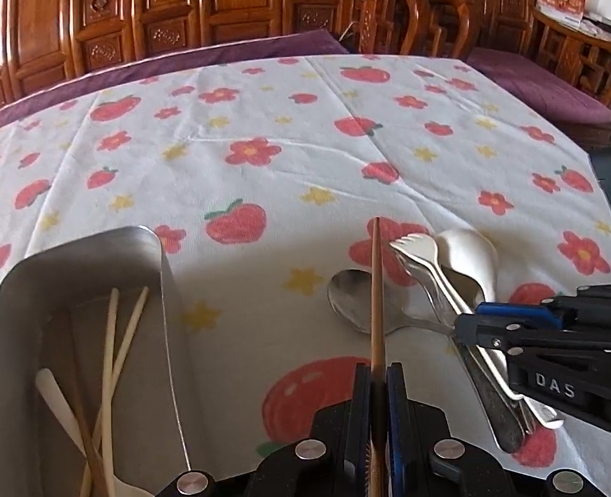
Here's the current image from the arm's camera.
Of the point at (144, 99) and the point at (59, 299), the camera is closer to the point at (59, 299).
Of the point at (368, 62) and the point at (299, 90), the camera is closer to the point at (299, 90).
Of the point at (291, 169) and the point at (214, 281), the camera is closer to the point at (214, 281).
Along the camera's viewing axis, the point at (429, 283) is 9.4 in out.
